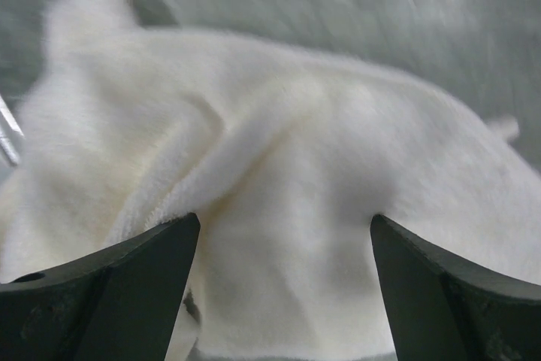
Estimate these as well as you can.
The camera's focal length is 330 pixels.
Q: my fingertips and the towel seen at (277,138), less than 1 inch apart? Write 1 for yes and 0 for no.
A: 0
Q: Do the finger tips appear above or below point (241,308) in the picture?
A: above
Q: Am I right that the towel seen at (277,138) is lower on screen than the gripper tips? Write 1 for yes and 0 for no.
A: 0
